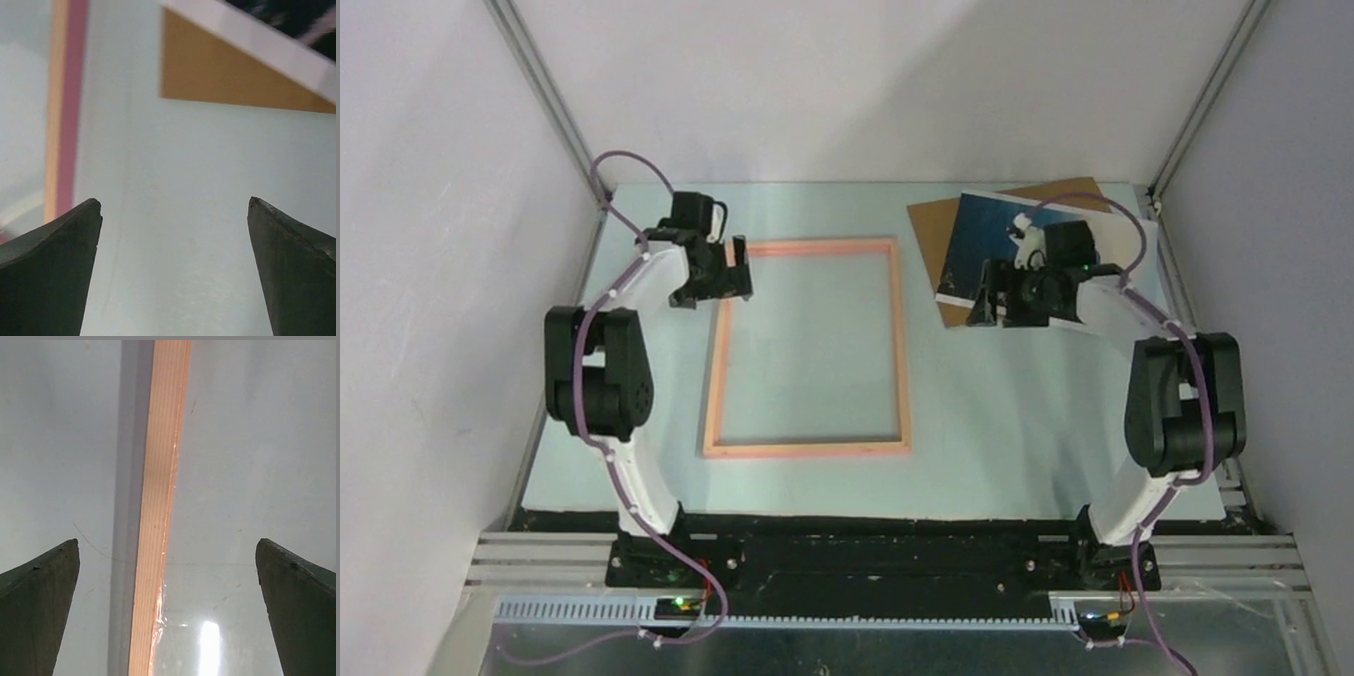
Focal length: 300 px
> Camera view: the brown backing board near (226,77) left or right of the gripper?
Right.
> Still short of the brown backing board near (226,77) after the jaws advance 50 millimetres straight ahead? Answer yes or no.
Yes.
